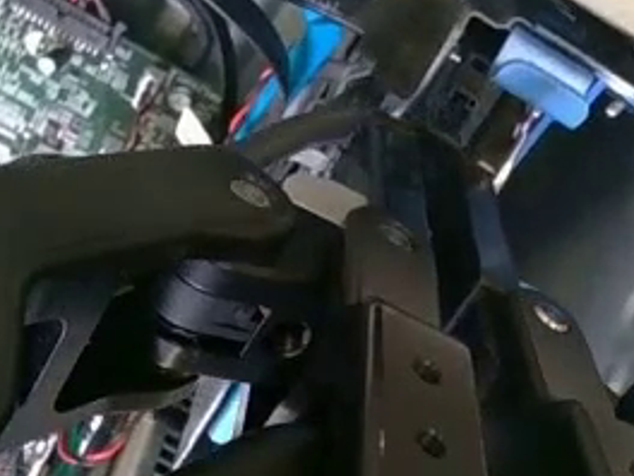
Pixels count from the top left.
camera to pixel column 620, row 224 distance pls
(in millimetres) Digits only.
221
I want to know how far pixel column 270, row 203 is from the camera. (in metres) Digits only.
0.113
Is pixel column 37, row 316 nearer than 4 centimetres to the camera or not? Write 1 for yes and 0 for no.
0
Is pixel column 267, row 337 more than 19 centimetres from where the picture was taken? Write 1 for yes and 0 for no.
0
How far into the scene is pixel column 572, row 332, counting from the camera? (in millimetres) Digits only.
123
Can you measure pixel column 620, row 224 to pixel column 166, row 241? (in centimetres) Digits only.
15.0
